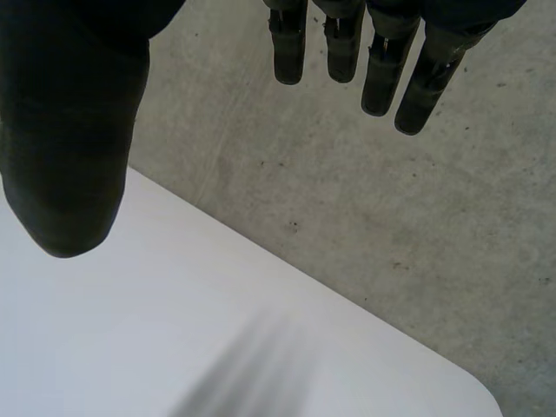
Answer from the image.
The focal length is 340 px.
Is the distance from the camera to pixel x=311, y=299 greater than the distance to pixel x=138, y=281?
yes

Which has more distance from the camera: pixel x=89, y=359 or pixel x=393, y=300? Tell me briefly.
Between pixel x=393, y=300 and pixel x=89, y=359, the one lying at greater depth is pixel x=393, y=300.

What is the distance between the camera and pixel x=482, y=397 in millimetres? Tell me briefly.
Pixel x=482, y=397 lies at roughly 551 mm from the camera.

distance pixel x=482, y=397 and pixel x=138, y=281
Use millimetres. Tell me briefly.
A straight line from pixel x=482, y=397 to pixel x=138, y=281 would be 568 mm long.

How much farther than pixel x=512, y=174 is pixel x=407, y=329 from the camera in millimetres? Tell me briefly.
Taking pixel x=512, y=174 as the reference, pixel x=407, y=329 is farther away by 89 mm.

